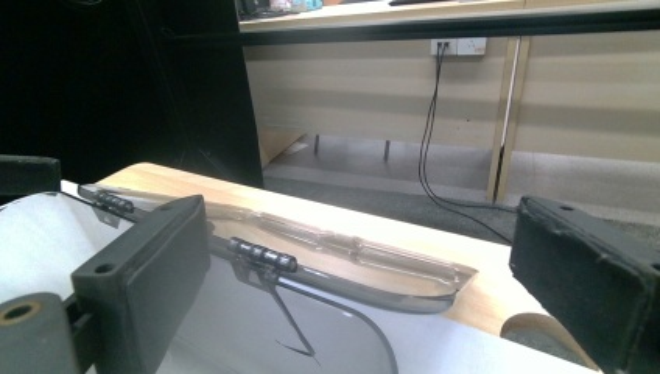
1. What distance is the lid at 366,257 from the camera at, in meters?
0.283
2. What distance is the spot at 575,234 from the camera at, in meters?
0.066
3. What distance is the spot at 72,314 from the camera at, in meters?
0.057
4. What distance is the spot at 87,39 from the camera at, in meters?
1.160
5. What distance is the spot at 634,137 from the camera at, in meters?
1.036
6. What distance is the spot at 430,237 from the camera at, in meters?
0.297
